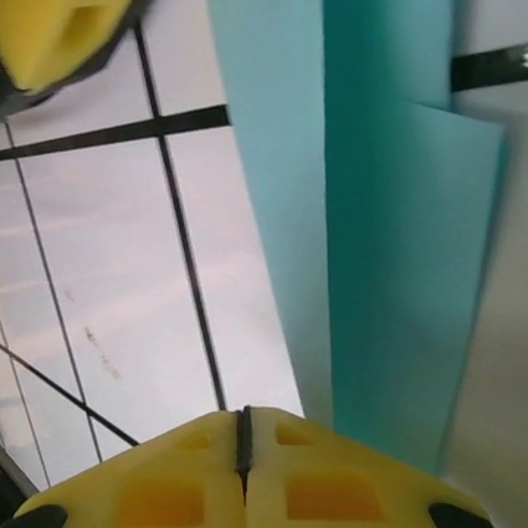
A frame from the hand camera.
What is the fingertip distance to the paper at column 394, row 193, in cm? 4.7
